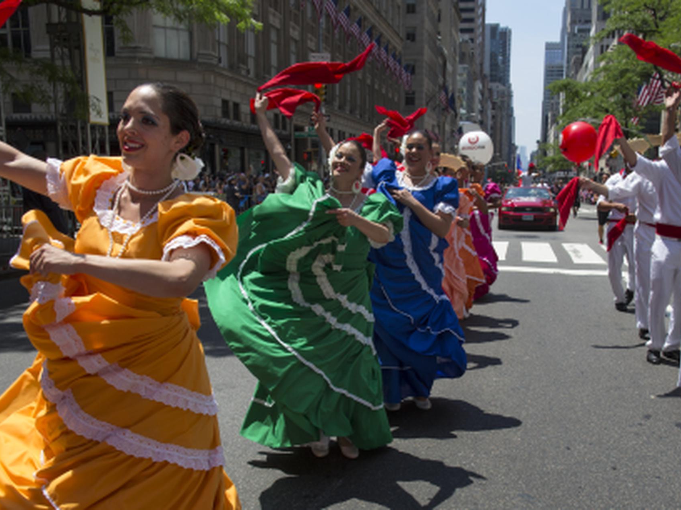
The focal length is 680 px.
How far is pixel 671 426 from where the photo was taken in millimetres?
4415

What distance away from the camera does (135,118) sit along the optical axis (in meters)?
2.33

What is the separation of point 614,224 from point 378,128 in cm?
514

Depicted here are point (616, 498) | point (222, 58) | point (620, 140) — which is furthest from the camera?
point (222, 58)

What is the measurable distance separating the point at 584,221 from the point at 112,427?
29.0 metres

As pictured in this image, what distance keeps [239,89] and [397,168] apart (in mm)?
29269

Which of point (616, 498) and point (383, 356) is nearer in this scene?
point (616, 498)

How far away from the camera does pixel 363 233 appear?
12.7 ft

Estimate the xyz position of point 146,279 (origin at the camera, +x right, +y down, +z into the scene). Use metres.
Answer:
(-0.53, 0.07, 1.94)

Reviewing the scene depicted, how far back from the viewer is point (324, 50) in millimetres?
44321

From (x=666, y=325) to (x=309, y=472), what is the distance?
19.6ft

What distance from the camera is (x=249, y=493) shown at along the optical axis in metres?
3.56

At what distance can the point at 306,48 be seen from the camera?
139 ft

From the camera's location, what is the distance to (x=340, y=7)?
46452mm

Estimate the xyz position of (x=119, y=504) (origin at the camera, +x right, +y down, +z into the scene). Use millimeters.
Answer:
(-675, 768, 2167)

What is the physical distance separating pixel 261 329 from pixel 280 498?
0.86m

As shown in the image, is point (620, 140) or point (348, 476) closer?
point (348, 476)

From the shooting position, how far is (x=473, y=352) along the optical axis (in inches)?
260

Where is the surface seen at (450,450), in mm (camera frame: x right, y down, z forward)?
(674, 1201, 4117)

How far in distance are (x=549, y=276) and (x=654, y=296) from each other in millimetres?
5722

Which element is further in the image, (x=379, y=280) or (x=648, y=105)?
(x=648, y=105)

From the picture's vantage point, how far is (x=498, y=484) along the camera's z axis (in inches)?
142

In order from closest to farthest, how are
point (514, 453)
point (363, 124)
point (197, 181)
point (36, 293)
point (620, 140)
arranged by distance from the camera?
point (36, 293) → point (514, 453) → point (620, 140) → point (197, 181) → point (363, 124)
